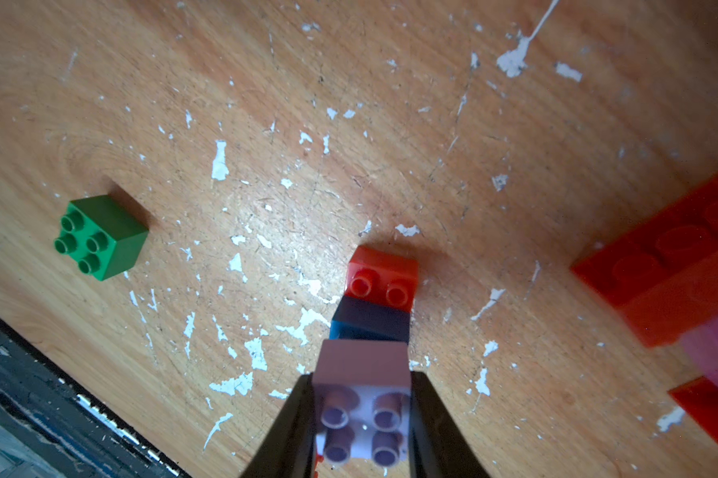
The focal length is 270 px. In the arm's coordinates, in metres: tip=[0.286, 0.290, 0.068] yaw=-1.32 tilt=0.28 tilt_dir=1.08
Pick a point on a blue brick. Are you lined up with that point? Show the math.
Blue brick: pixel (369, 323)
Spot straight below the gripper: (364, 388)
Error right in the picture: about -0.003 m
Error up in the picture: about 0.011 m
Picture right, in the arm's axes = (cos(yaw), sin(yaw)) = (cos(-1.32), sin(-1.32)) = (0.248, -0.969)
Picture up, in the arm's axes = (-sin(yaw), cos(yaw)) = (0.969, 0.248)
Move = error right * picture right + error up * picture up = -0.003 * (0.248, -0.969) + 0.011 * (0.969, 0.248) = (0.010, 0.006) m
New position = tip + move = (0.286, 0.290) + (0.010, 0.006) = (0.296, 0.296) m
Distance to move = sqrt(0.010^2 + 0.006^2) = 0.012 m
Lined up (within 0.02 m)? 0.012 < 0.02, so yes
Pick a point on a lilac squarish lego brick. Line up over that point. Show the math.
Lilac squarish lego brick: pixel (363, 416)
Spot straight below the gripper: (364, 388)
Error right in the picture: about 0.001 m
Error up in the picture: about -0.003 m
Picture right, in the arm's axes = (cos(yaw), sin(yaw)) = (cos(-1.32), sin(-1.32)) = (0.248, -0.969)
Picture up, in the arm's axes = (-sin(yaw), cos(yaw)) = (0.969, 0.248)
Move = error right * picture right + error up * picture up = 0.001 * (0.248, -0.969) + (-0.003) * (0.969, 0.248) = (-0.003, -0.002) m
New position = tip + move = (0.286, 0.290) + (-0.003, -0.002) = (0.283, 0.288) m
Distance to move = sqrt((-0.003)^2 + (-0.002)^2) = 0.004 m
Lined up already (within 0.02 m)? 0.004 < 0.02, so yes
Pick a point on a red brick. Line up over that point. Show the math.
Red brick: pixel (382, 277)
Spot straight below the gripper: (364, 388)
Error right in the picture: about 0.000 m
Error up in the picture: about 0.025 m
Picture right, in the arm's axes = (cos(yaw), sin(yaw)) = (cos(-1.32), sin(-1.32)) = (0.248, -0.969)
Picture up, in the arm's axes = (-sin(yaw), cos(yaw)) = (0.969, 0.248)
Move = error right * picture right + error up * picture up = 0.000 * (0.248, -0.969) + 0.025 * (0.969, 0.248) = (0.024, 0.006) m
New position = tip + move = (0.286, 0.290) + (0.024, 0.006) = (0.310, 0.296) m
Distance to move = sqrt(0.024^2 + 0.006^2) = 0.025 m
Lined up already (within 0.02 m)? 0.025 >= 0.02, so no
